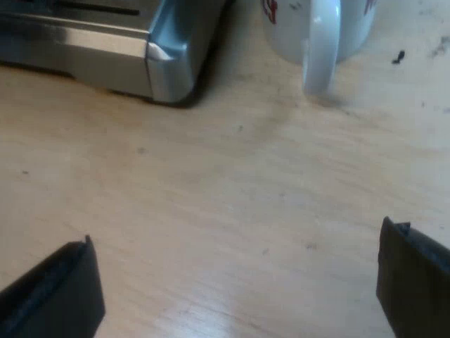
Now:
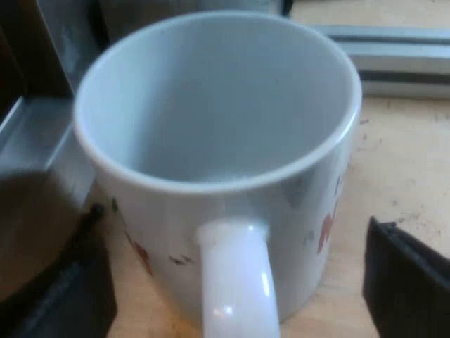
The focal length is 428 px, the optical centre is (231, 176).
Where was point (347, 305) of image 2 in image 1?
[375, 59]
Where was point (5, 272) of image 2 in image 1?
[201, 21]
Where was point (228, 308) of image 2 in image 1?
[319, 17]
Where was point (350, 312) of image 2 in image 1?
[375, 63]
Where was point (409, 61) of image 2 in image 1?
out of view
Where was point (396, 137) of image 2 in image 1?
out of view
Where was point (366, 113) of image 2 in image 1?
out of view
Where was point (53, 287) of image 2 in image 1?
on the gripper
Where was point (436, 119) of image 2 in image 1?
out of view
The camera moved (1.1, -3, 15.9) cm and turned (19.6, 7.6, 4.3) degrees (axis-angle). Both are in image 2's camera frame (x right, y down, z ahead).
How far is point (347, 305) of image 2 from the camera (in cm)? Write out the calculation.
In image 1: (375, 59)
Lens distortion: small
With the camera's turn undone = (375, 59) rotated by (-19.6, -7.6, -4.3) degrees = (307, 202)
Disparity in y = 202 − 305 = -103 px
Pixels from centre = 202 − 176 = 26 px
Depth = (focal length × move down − pixels from centre × move ahead) / disparity = (428 × (-3) − 26 × 15.9) / (-103) = (-1284 − 413.4) / (-103) = -1697.4 / (-103) = 16.5 cm
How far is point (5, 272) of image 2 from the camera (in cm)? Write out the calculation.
In image 1: (201, 21)
Lens distortion: small
With the camera's turn undone = (201, 21) rotated by (-19.6, -7.6, -4.3) degrees = (140, 177)
Disparity in x = 140 − 5 = 135 px
Pixels from centre = 140 − 231 = -91 px
Depth = (focal length × move right − pixels from centre × move ahead) / disparity = (428 × 1.1 − (-91) × 15.9) / 135 = (470.8 − (-1446.9)) / 135 = 1917.7 / 135 = 14.2 cm
